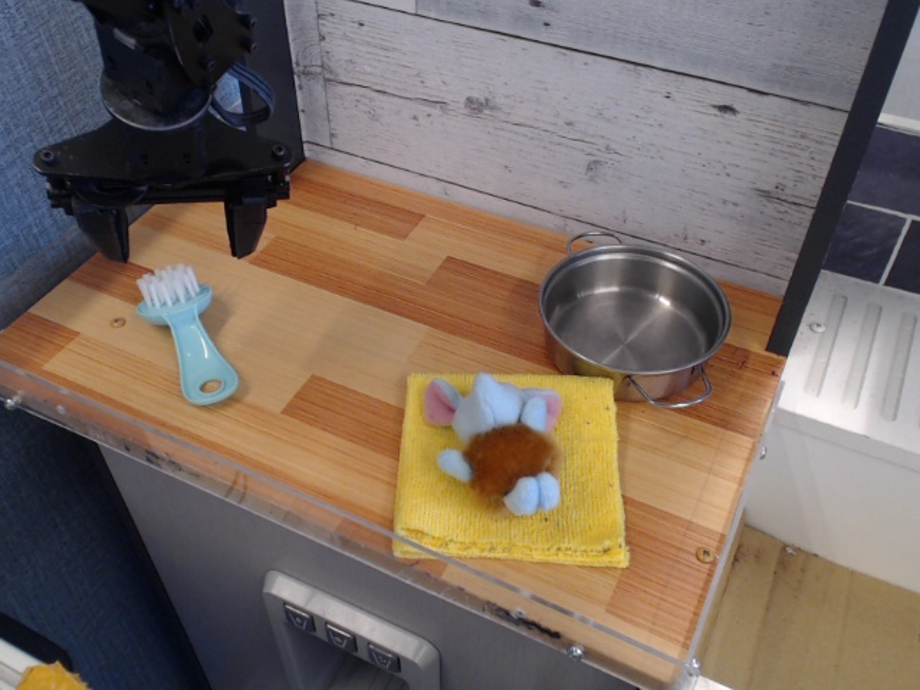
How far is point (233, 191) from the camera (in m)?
0.39
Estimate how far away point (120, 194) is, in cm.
37.8
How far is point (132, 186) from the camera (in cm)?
37.9
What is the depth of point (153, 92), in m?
0.31
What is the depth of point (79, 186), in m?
0.37
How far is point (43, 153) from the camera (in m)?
0.36
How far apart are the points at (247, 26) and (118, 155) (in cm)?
8.6
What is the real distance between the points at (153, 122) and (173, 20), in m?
0.06
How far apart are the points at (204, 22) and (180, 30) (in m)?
0.02
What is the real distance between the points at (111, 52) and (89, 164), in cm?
6.8
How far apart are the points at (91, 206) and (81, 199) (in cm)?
0.5
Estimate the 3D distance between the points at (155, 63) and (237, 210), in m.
0.10
